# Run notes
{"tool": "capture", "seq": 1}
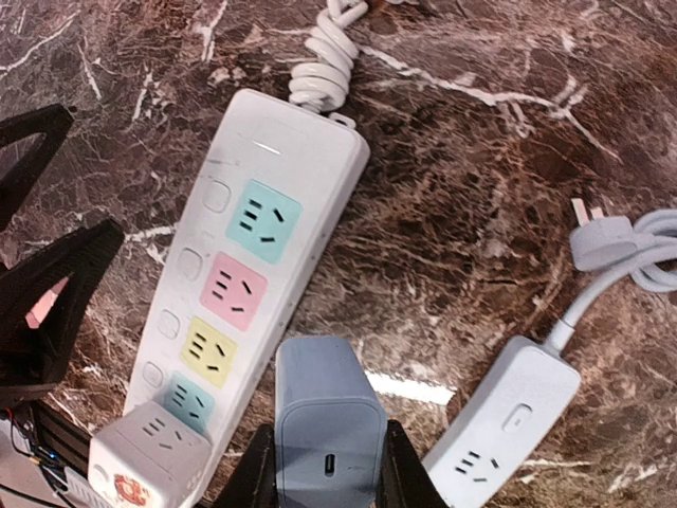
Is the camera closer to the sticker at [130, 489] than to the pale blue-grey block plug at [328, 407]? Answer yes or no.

No

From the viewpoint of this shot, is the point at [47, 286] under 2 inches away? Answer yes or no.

No

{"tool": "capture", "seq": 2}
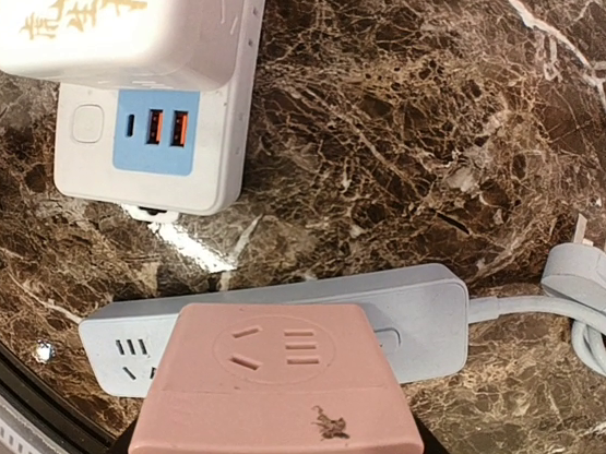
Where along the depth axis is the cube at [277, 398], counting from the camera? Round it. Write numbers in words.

Three inches

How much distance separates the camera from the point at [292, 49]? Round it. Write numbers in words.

Six inches

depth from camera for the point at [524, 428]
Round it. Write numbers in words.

Seven inches

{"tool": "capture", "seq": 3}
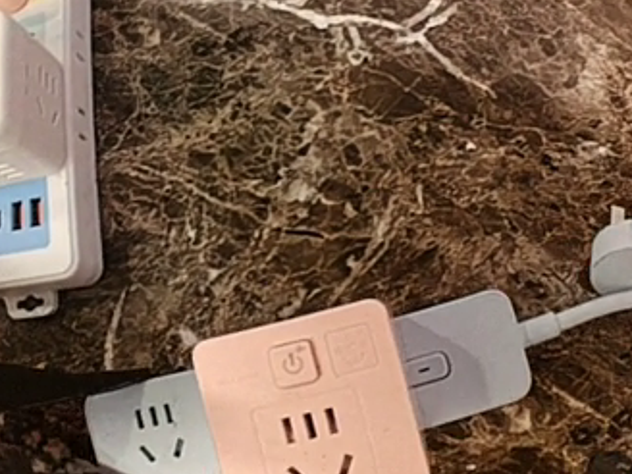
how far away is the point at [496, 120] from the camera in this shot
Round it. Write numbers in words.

Eleven inches

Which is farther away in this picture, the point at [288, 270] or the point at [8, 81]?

The point at [288, 270]

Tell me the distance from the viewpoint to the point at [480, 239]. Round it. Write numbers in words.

Eleven inches

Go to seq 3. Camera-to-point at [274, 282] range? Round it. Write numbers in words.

Eleven inches

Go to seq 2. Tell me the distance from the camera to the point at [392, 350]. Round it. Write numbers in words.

Five inches

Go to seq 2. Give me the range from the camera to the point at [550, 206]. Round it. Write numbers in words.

Six inches

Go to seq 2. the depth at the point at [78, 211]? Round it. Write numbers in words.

Seven inches

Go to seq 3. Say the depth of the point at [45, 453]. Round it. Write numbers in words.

Eleven inches

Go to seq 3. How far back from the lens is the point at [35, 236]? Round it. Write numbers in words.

Eleven inches

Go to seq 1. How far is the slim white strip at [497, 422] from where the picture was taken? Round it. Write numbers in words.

Six inches

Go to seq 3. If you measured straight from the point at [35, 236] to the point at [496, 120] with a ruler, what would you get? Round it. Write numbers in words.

Eight inches

